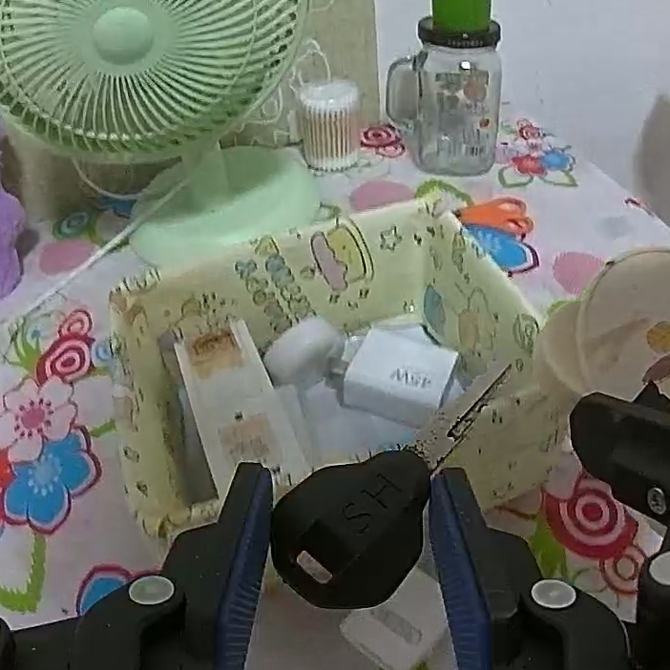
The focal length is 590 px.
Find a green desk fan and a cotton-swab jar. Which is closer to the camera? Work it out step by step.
Green desk fan: pixel (138, 25), depth: about 27.3 cm
Cotton-swab jar: pixel (331, 125), depth: about 51.8 cm
Depths: 27.3 < 51.8
Answer: green desk fan
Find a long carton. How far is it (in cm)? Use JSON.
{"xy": [234, 407], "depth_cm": 28.9}
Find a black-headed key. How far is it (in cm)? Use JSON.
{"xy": [353, 518], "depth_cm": 11.7}
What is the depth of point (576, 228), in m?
0.47
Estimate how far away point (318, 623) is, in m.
0.26
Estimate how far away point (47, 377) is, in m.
0.39
